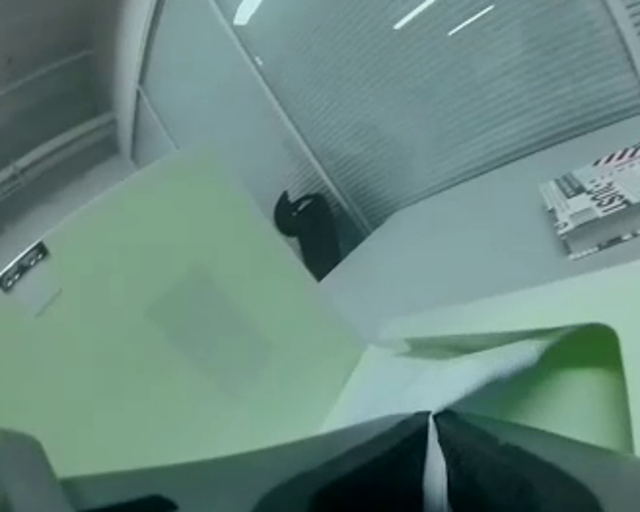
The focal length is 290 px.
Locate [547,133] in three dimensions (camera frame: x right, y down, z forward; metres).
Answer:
(0.549, -0.333, 0.564)

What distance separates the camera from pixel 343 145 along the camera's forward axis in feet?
3.504

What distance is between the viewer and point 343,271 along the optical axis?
0.781 metres

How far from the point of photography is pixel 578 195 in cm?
23.5

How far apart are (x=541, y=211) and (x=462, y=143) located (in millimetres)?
506

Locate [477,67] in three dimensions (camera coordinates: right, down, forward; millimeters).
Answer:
(363, -502, 610)

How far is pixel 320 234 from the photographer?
3.601 ft

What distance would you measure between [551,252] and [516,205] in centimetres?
19.7

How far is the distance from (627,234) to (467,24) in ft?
2.279

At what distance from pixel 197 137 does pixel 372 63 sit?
4.216 feet

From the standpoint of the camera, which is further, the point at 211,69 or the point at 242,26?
the point at 211,69

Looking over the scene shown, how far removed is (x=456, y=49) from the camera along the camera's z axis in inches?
24.55

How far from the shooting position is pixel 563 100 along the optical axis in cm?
49.8

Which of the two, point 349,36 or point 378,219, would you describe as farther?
point 378,219

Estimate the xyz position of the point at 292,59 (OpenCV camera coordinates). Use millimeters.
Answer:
(-139, -697, 1003)

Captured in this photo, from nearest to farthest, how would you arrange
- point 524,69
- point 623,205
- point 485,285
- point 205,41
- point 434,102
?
point 623,205 < point 485,285 < point 524,69 < point 434,102 < point 205,41

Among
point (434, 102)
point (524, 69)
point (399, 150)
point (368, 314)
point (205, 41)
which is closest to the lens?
point (368, 314)

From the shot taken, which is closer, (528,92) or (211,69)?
(528,92)

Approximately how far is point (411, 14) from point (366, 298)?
0.754 metres

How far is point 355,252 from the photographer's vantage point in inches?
35.00

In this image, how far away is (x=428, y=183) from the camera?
91.1 centimetres

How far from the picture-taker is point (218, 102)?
1432mm

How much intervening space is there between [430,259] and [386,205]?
2.175ft
